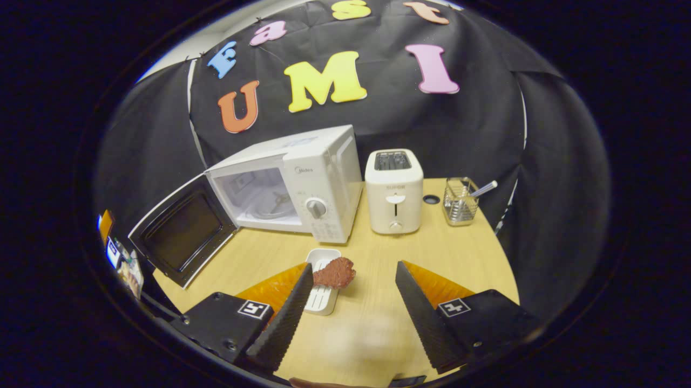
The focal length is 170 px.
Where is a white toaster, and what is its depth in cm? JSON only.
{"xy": [394, 170], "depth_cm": 36.8}
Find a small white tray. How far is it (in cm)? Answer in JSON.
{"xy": [320, 305], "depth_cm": 23.2}
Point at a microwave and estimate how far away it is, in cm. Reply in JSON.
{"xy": [296, 187], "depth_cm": 31.8}
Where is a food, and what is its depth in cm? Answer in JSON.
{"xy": [334, 276], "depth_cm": 23.5}
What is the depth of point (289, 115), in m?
0.675
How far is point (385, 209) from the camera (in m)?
0.366
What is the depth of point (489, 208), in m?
0.688
